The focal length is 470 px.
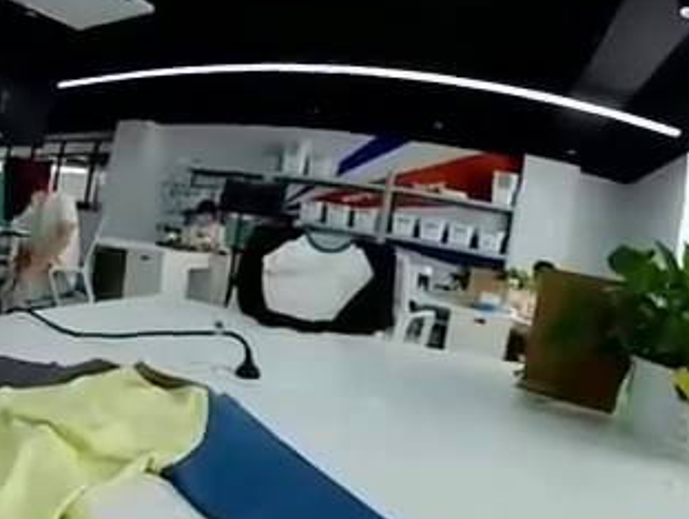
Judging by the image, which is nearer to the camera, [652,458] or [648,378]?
[652,458]

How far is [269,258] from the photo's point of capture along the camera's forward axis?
4.509 ft

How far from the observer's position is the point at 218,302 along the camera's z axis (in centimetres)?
428.9

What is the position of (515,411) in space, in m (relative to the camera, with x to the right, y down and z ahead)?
(0.278, 0.244, 0.696)

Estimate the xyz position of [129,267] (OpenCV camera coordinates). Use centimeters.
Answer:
(-177.5, 1.9, 358.0)

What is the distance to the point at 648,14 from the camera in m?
2.131

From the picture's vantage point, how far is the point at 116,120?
20.657 ft

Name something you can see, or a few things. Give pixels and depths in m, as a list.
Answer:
- yellow garment (23, 453): 0.266 m
- potted plant (674, 338): 0.555 m

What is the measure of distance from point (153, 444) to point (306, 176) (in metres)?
5.353

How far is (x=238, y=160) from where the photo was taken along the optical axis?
581.3cm

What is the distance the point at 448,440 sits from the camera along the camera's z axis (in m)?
0.533

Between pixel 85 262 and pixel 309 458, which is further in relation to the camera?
pixel 85 262

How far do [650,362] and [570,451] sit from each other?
0.727 feet

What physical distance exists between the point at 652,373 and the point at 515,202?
4.736m

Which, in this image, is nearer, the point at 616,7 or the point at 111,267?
the point at 616,7

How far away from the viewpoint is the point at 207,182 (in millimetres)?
5847

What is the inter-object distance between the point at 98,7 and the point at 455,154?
4057mm

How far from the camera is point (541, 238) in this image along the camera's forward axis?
4.917 m
